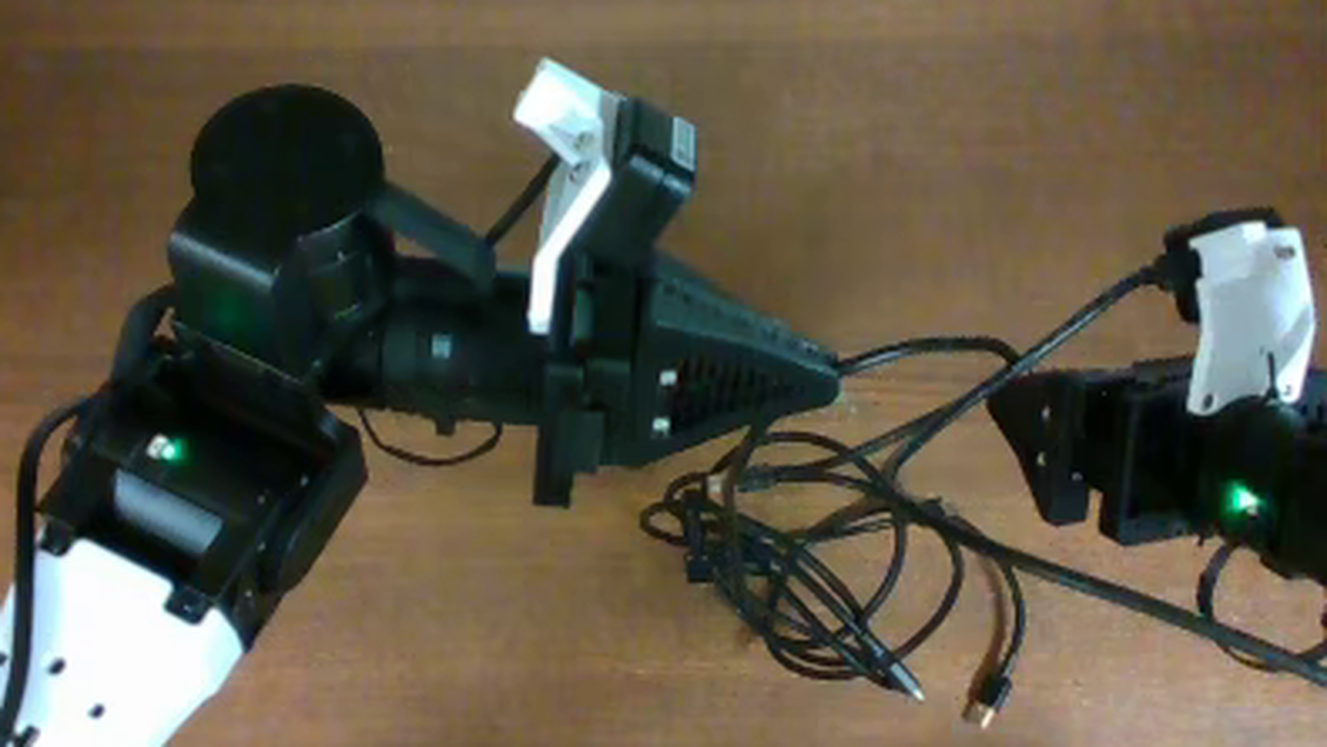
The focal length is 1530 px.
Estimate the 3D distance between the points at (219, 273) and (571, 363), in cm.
11.2
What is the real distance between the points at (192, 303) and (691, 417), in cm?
17.7
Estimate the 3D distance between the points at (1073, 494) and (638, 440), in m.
0.21
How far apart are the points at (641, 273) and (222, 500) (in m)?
0.16
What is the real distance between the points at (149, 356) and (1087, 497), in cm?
38.2
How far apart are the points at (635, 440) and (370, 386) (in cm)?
9.2
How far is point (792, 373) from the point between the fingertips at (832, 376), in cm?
1.8
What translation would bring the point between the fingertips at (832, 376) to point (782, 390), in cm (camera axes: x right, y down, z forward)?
-1.8, 0.5, -0.2
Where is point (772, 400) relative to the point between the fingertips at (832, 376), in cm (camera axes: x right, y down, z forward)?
-2.1, 0.8, -0.3
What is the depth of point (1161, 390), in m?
0.60
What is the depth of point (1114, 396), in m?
0.62
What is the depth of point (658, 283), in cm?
52.3
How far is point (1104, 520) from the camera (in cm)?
61.9
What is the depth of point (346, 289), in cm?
47.5
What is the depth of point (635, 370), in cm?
50.9
